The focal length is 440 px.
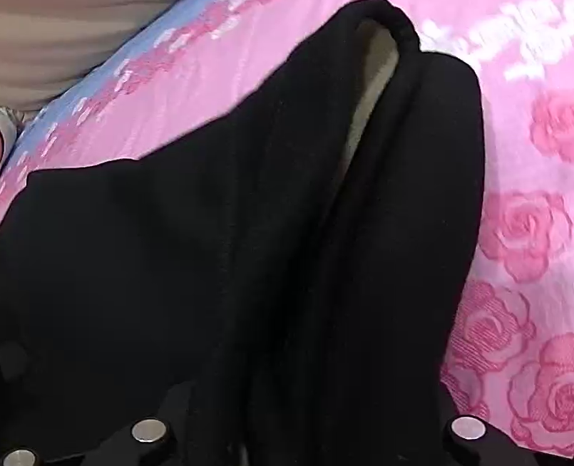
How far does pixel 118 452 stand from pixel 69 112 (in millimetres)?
693

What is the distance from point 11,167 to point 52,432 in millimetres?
737

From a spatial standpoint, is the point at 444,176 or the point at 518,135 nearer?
the point at 444,176

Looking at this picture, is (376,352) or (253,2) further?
(253,2)

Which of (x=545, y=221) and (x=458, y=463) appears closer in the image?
(x=458, y=463)

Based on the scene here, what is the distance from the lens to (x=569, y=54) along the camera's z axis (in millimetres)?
158

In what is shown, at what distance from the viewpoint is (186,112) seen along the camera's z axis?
346 millimetres

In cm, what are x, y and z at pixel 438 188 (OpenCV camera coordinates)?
(4.5, -1.3, 12.6)

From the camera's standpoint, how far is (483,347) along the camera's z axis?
12.6cm

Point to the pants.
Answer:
(176, 272)

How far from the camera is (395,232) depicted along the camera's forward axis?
0.384 feet

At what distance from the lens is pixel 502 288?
0.132 m

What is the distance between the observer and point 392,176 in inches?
4.97

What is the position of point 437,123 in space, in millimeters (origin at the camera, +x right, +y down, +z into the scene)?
(50, -36, 137)

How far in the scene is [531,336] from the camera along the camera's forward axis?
0.119 metres

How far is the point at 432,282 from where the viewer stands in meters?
0.113

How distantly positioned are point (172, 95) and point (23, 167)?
45.5 cm

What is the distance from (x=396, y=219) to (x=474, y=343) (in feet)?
0.162
